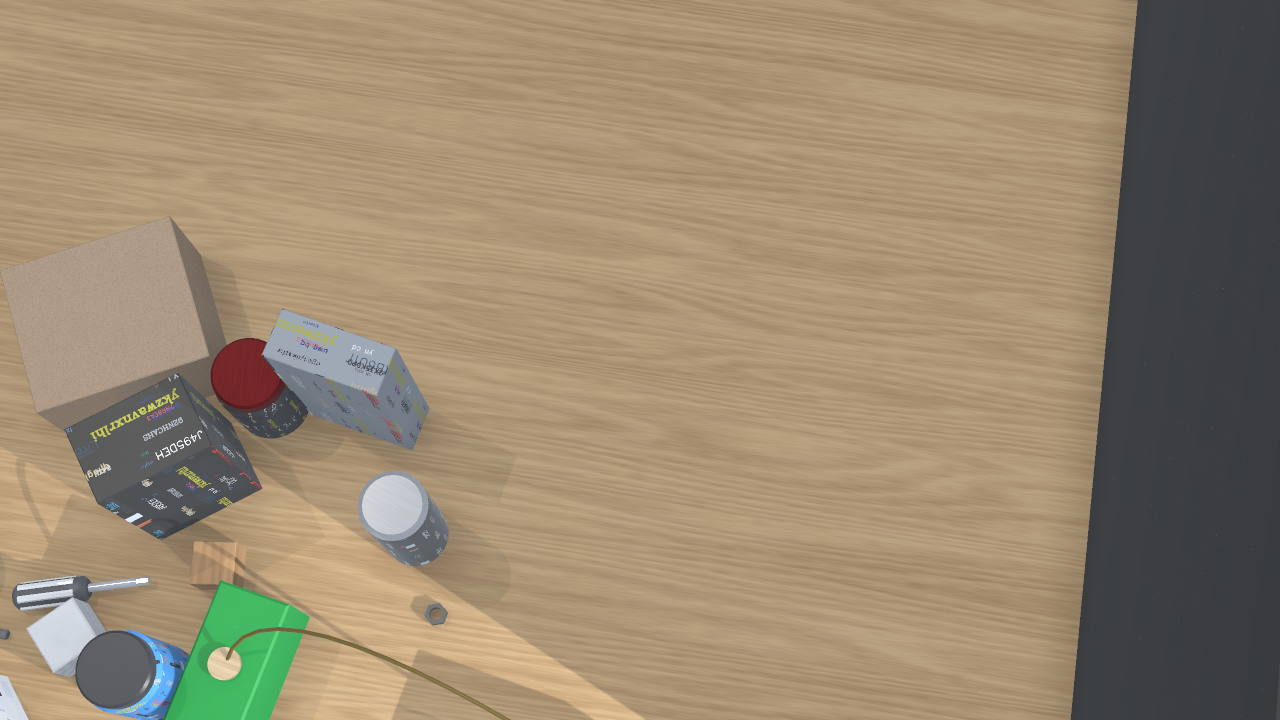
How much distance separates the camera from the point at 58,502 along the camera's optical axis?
1.42m

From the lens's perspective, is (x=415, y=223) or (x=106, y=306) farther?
(x=415, y=223)

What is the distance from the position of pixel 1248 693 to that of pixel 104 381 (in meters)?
0.87

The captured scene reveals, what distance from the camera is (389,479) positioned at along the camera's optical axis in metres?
1.28

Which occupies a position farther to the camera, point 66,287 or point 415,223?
point 415,223

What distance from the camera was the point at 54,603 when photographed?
1381 mm

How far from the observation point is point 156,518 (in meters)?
1.35

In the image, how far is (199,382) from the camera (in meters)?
1.40

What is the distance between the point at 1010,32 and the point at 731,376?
40.2cm

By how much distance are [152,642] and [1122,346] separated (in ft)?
2.59

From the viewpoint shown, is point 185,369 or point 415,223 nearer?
point 185,369

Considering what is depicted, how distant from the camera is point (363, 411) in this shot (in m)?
1.33

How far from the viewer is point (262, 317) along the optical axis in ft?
4.78

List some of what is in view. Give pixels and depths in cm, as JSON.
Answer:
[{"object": "jar", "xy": [255, 390], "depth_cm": 133.7}, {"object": "can", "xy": [403, 518], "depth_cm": 127.5}]

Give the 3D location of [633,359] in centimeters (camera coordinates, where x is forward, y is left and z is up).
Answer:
(144.4, 0.5, 0.0)

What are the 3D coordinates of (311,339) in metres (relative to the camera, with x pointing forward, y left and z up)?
(1.257, 0.241, 0.015)

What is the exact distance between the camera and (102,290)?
1.36 m

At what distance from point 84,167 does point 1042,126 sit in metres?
0.83
